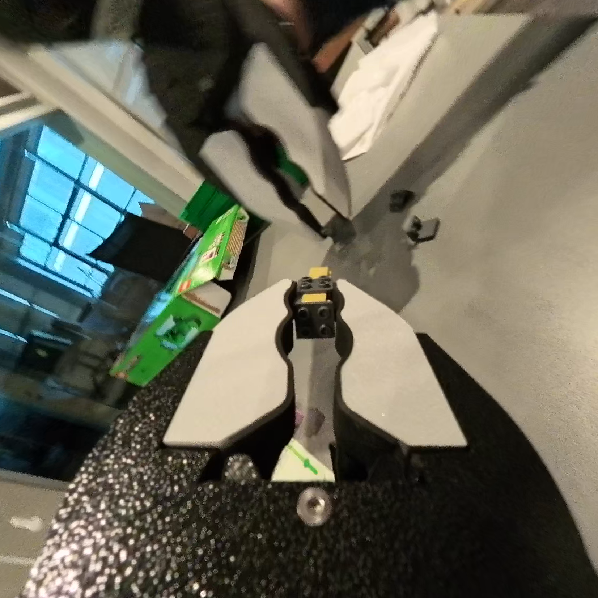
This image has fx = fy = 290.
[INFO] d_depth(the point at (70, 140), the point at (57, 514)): 3594 millimeters.
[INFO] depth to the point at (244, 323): 99 millimeters.
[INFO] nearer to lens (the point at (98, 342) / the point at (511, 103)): The point at (511, 103).
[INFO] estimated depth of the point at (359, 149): 383 millimeters.
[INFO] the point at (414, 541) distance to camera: 44 millimeters.
